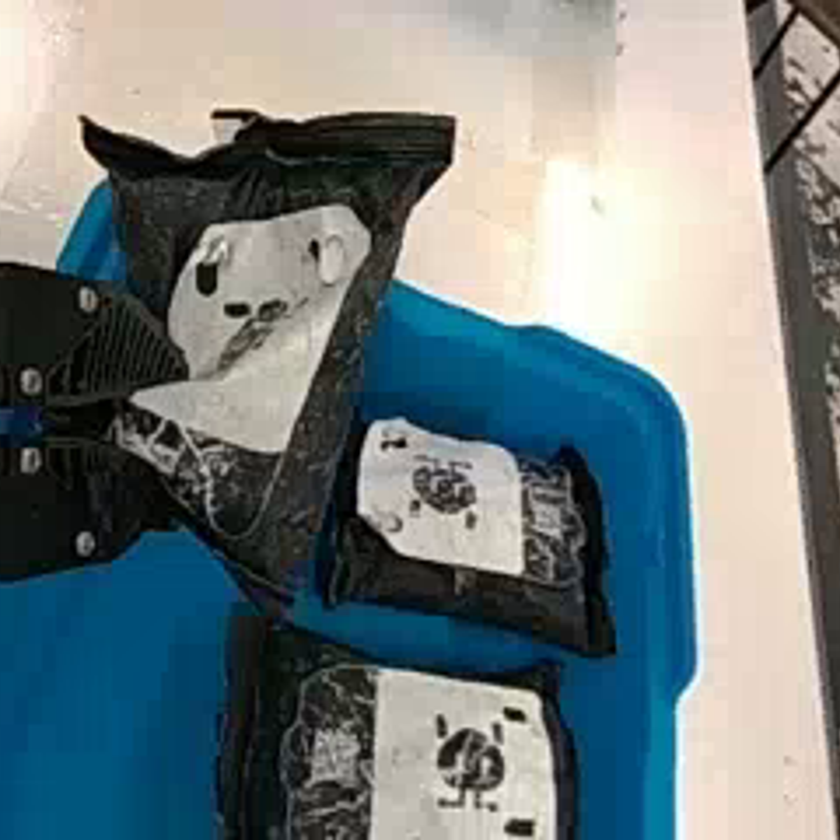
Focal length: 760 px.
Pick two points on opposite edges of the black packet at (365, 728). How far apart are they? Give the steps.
Real size ≈ 12.3 cm
Opposite edges: (222, 728), (565, 728)
Apparent size = 565 − 222 = 343 px
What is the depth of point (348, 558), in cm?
25.9
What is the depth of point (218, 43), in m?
0.357
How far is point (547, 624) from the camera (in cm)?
28.7
